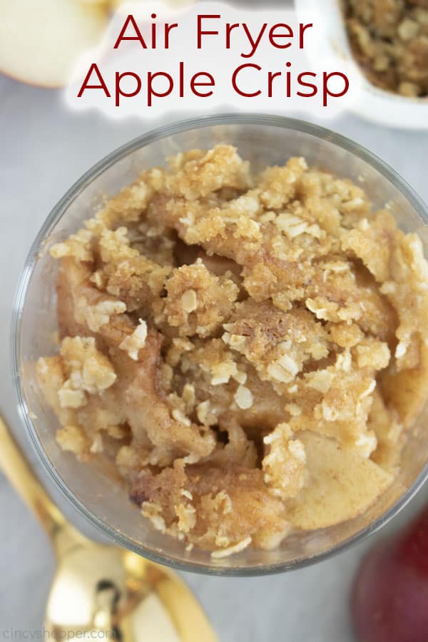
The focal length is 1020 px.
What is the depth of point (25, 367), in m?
0.251
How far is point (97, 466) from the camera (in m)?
0.242
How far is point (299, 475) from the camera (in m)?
0.226
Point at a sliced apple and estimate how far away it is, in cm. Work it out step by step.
Position in the image: (334, 483)
Edges: (299, 526), (359, 455)
Size in pixels = sqrt((359 - 299)**2 + (526 - 455)**2) = 93 px
True size ~ 2.1 cm
Distance from the camera = focal length * true size / size in pixels = 1020 * 2.1 / 93 = 23.0 cm
